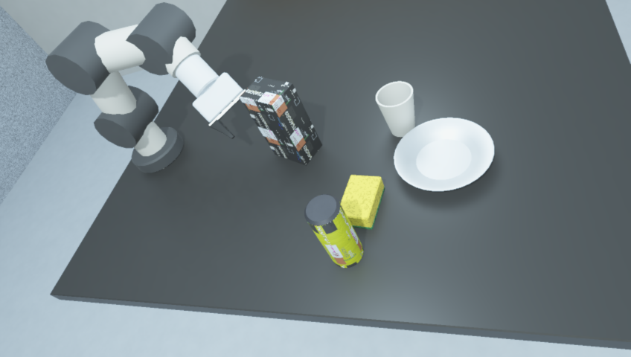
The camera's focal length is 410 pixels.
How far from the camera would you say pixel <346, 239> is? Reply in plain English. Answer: It's roughly 59.7 cm from the lens.
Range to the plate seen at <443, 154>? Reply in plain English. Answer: Depth: 72.1 cm.
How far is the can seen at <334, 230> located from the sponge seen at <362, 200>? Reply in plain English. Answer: I get 12.8 cm.
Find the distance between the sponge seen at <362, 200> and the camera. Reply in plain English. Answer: It's 68.2 cm away.
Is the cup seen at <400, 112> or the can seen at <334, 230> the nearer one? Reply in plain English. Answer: The can, by the look of it.
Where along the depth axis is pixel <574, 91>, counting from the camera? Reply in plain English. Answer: That's 71.4 cm.
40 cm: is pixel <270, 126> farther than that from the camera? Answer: Yes.
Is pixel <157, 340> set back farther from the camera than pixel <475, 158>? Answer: Yes.
